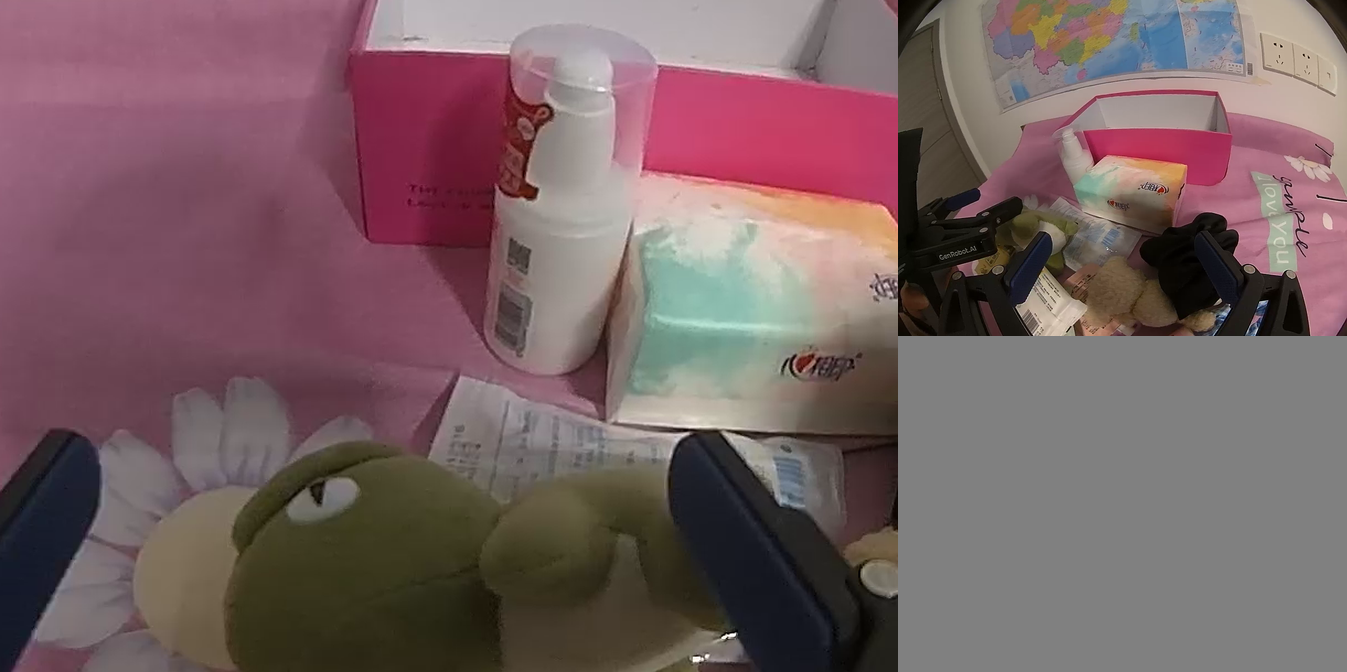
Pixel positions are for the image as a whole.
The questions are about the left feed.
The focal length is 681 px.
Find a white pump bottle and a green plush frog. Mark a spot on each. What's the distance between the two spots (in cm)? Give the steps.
White pump bottle: at (559, 240), depth ~ 19.7 cm
Green plush frog: at (376, 581), depth ~ 12.2 cm
Offset across the image ~ 8.6 cm
Depth offset = 19.7 - 12.2 = 7.5 cm
Distance = sqrt(offset across the image**2 + depth offset**2) = sqrt(8.6**2 + 7.5**2) = 11.4 cm
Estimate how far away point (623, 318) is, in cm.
20.6
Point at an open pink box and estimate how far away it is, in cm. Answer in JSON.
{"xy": [749, 128], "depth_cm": 22.2}
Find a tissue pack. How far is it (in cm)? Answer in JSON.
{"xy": [774, 316], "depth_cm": 17.7}
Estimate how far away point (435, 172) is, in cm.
26.1
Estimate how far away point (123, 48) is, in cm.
41.7
